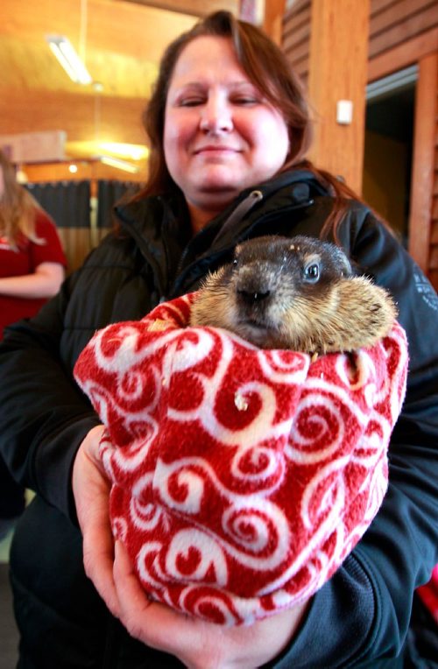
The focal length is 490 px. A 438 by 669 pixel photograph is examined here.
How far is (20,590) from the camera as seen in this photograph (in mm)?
1066

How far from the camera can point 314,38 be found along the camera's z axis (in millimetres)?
3240

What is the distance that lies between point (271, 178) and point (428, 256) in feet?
10.5

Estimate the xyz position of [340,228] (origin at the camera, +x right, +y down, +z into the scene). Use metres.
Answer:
(0.23, -0.20, 0.94)

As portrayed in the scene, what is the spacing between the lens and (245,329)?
2.17 ft

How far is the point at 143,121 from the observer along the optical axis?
4.97 ft

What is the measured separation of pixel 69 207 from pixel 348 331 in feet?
14.8

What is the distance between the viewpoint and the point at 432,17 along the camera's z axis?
12.3 feet

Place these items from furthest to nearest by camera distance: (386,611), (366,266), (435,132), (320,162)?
(435,132), (320,162), (366,266), (386,611)

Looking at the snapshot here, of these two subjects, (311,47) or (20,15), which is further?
(20,15)

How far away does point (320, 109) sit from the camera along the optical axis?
308 cm

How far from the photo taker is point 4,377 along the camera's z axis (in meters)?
1.10

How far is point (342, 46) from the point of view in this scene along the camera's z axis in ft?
10.4

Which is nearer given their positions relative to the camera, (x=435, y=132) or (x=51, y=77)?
(x=435, y=132)

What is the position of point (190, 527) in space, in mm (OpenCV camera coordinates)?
(-30, 203, 515)

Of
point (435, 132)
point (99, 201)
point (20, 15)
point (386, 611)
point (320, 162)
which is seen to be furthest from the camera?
point (20, 15)

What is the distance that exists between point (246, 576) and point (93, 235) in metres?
4.56

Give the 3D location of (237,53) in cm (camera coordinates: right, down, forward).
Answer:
(4, -65, 114)

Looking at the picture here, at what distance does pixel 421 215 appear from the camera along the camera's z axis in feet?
13.0

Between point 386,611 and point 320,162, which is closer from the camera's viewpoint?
point 386,611

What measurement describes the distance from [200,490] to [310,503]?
0.11m

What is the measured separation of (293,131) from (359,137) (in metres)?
2.23

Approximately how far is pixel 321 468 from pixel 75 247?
179 inches
